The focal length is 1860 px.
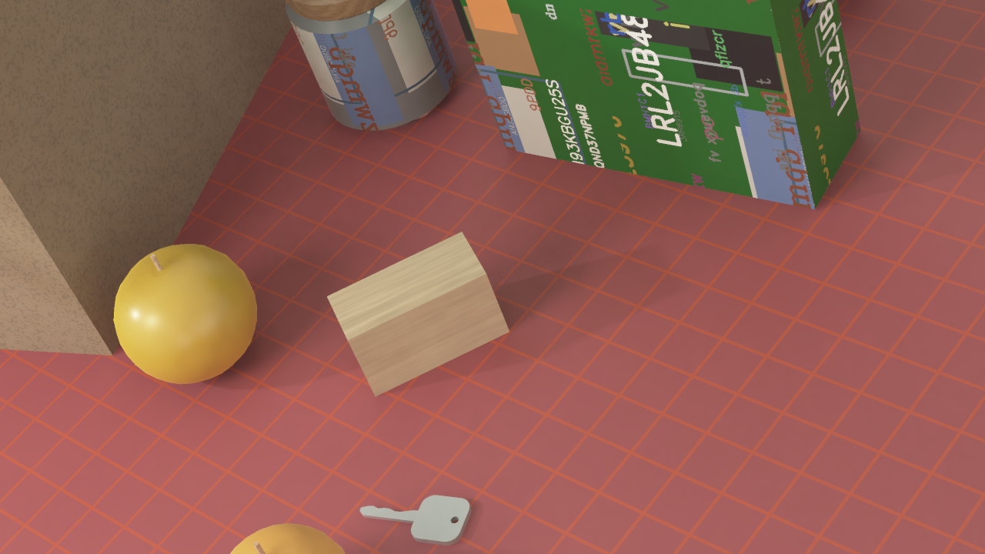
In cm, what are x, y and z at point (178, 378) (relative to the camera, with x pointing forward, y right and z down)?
(97.0, -16.3, 5.3)

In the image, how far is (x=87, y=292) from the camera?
100.9cm

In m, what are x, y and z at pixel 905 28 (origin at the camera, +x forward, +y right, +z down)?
(1.039, 0.230, -0.138)

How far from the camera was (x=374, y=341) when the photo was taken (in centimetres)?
93.2

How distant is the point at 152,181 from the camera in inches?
41.87

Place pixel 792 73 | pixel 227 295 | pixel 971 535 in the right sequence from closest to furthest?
pixel 971 535 < pixel 792 73 < pixel 227 295

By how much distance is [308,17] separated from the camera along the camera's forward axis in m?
1.049

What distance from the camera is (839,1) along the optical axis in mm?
1071

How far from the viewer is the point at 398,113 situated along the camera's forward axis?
3.567ft

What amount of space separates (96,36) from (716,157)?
1.116 feet

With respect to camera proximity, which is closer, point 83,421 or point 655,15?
point 655,15

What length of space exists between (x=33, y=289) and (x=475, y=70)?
29.4cm

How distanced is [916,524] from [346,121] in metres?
0.444

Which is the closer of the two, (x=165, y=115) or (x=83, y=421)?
(x=83, y=421)

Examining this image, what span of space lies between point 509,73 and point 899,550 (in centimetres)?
34.7

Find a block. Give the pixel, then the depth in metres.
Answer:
(419, 313), 0.931 metres

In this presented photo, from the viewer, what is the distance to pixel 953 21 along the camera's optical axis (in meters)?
1.032

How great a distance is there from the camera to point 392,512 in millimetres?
896
